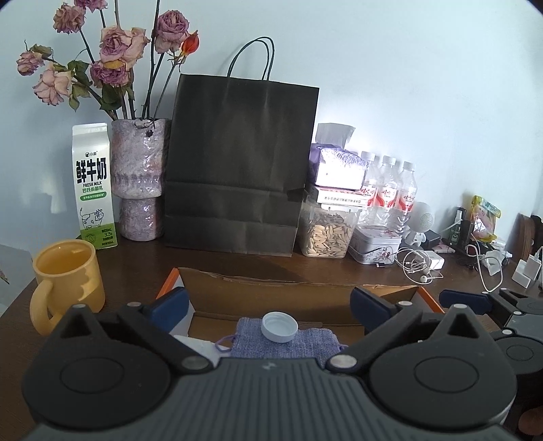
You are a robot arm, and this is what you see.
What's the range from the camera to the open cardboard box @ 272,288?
around 29.3 cm
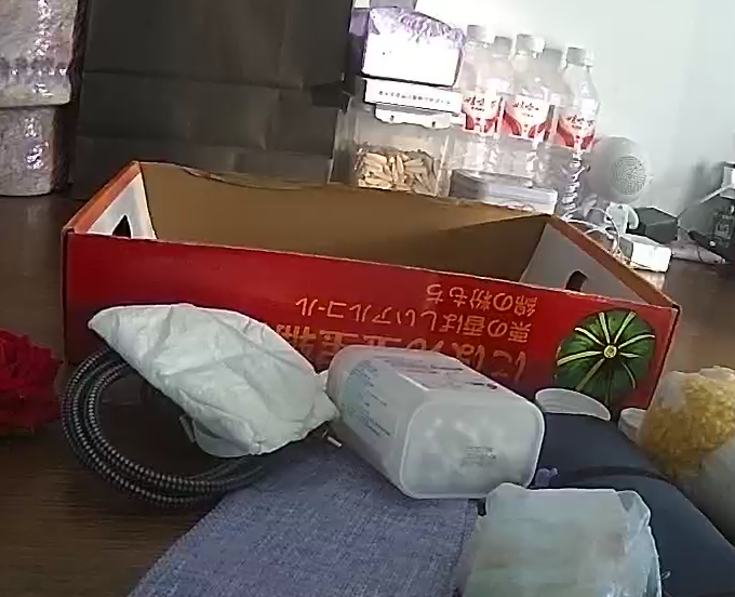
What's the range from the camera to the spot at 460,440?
around 30.0 cm
